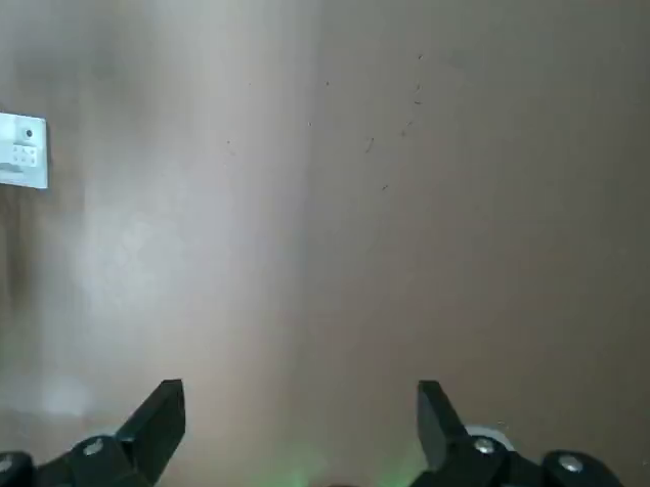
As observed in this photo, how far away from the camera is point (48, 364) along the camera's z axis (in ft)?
2.08

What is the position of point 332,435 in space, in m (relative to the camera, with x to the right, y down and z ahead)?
(0.012, 0.310, 0.634)

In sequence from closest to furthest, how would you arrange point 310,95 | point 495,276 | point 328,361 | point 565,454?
point 565,454
point 310,95
point 495,276
point 328,361

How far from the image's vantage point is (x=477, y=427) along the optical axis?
2.009 feet

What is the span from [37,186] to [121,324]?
0.23 m

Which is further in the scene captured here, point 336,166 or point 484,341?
point 484,341

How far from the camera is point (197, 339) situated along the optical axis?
2.009 ft

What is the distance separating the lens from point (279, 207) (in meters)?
0.56

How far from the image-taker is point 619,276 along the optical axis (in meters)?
0.55

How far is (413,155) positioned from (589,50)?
25.1cm

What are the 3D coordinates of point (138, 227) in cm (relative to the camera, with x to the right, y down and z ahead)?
(-27.3, -2.3, 58.0)

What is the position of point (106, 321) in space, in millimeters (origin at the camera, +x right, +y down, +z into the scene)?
(-340, 122, 613)

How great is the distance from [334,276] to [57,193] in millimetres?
422

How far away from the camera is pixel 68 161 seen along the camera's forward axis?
0.57 meters

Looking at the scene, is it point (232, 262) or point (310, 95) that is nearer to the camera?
point (310, 95)

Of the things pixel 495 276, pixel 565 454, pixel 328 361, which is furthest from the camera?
pixel 328 361

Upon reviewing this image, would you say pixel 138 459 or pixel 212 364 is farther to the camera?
pixel 212 364

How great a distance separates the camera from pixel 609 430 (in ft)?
1.97

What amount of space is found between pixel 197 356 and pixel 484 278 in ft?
1.48

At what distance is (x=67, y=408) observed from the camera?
0.65 meters

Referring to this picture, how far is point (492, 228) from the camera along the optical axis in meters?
0.55

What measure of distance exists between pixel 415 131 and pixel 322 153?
0.13 meters

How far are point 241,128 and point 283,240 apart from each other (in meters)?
0.17
